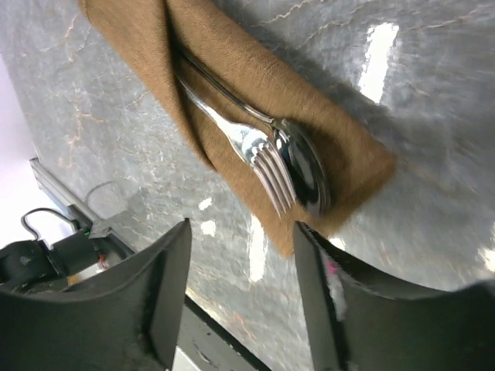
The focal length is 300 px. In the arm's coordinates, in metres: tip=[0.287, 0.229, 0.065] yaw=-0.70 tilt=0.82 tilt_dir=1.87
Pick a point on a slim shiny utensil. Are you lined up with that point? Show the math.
Slim shiny utensil: at (298, 152)
Spot straight below the gripper: (275, 207)
Offset right in the image ≈ 0.017 m
Offset up in the image ≈ 0.038 m
Image right, in the arm's axes = (cos(yaw), sin(yaw)) = (cos(-0.70), sin(-0.70)) = (0.765, -0.644)
Image up, in the arm's axes = (-sin(yaw), cos(yaw)) = (0.644, 0.765)
Move = offset right × image right + offset up × image up = 0.017 × (0.765, -0.644) + 0.038 × (0.644, 0.765) = (0.037, 0.018) m
New position = tip + move = (0.287, 0.229) + (0.037, 0.018) = (0.324, 0.247) m
Distance to move = √(0.037² + 0.018²) = 0.041 m
Lined up (within 0.02 m)? 0.041 ≥ 0.02, so no
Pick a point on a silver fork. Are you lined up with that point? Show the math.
Silver fork: at (251, 144)
Spot straight below the gripper: (275, 207)
Offset right in the image ≈ -0.019 m
Offset up in the image ≈ 0.031 m
Image right, in the arm's axes = (cos(yaw), sin(yaw)) = (cos(-0.70), sin(-0.70)) = (0.765, -0.644)
Image up, in the arm's axes = (-sin(yaw), cos(yaw)) = (0.644, 0.765)
Move = offset right × image right + offset up × image up = -0.019 × (0.765, -0.644) + 0.031 × (0.644, 0.765) = (0.005, 0.036) m
New position = tip + move = (0.287, 0.229) + (0.005, 0.036) = (0.292, 0.265) m
Distance to move = √(0.005² + 0.036²) = 0.036 m
Lined up (within 0.02 m)? 0.036 ≥ 0.02, so no
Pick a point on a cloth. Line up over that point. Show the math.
Cloth: at (141, 28)
Spot straight below the gripper: (275, 207)
Offset right in the image ≈ -0.101 m
Offset up in the image ≈ 0.090 m
Image right, in the arm's axes = (cos(yaw), sin(yaw)) = (cos(-0.70), sin(-0.70)) = (0.765, -0.644)
Image up, in the arm's axes = (-sin(yaw), cos(yaw)) = (0.644, 0.765)
Move = offset right × image right + offset up × image up = -0.101 × (0.765, -0.644) + 0.090 × (0.644, 0.765) = (-0.019, 0.134) m
New position = tip + move = (0.287, 0.229) + (-0.019, 0.134) = (0.268, 0.363) m
Distance to move = √((-0.019)² + 0.134²) = 0.135 m
Lined up before the move (within 0.02 m)? 0.135 ≥ 0.02, so no
